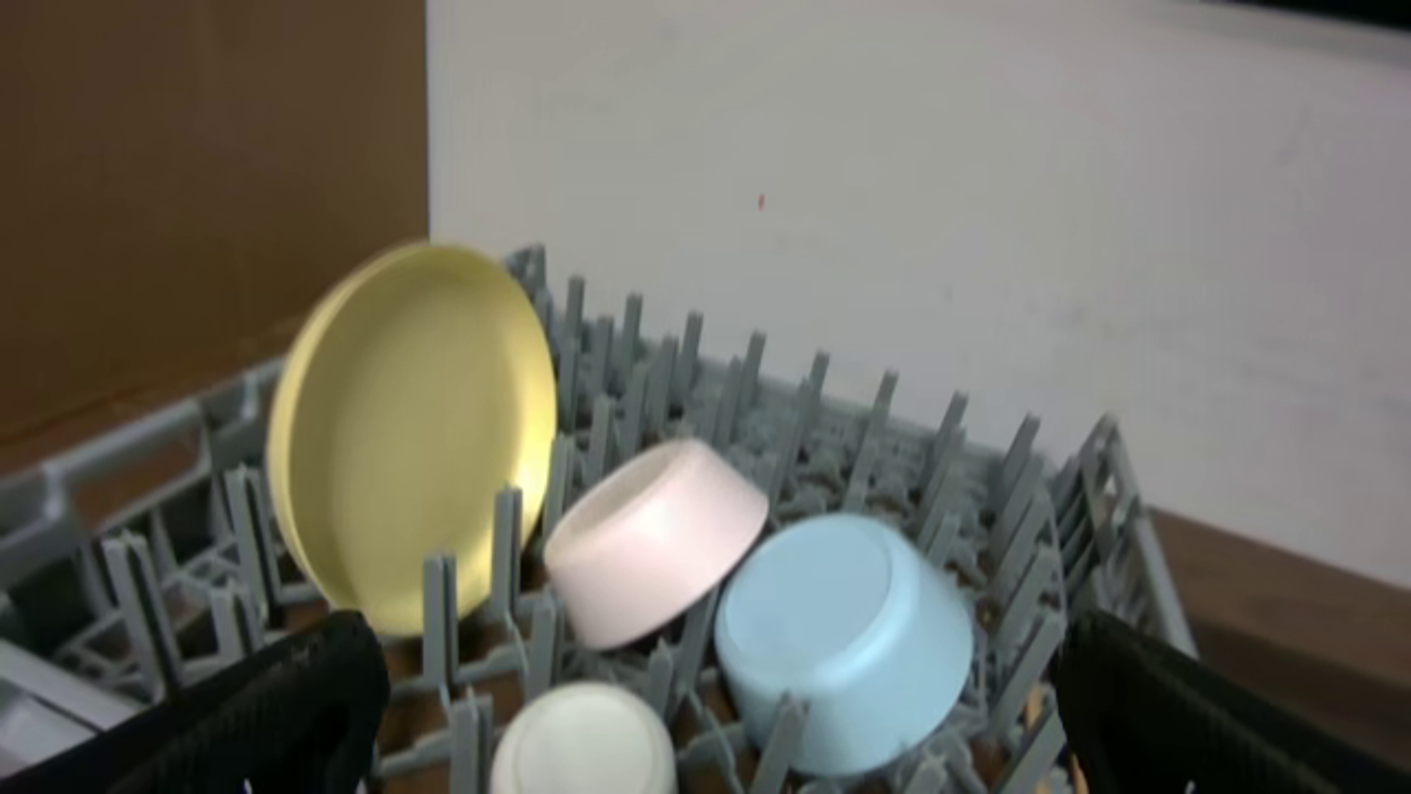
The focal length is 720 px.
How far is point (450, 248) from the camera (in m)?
0.33
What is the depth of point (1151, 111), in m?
0.51
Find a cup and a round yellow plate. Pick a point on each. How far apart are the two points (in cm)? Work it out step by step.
Cup: at (841, 618), depth ≈ 29.7 cm
Round yellow plate: at (413, 398), depth ≈ 34.7 cm
Gap across the image ≈ 21.8 cm
Depth gap = 34.7 - 29.7 = 5.0 cm
Total distance = sqrt(gap across the image^2 + depth gap^2) = sqrt(21.8^2 + 5.0^2) = 22.4 cm
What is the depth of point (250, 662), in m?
0.07
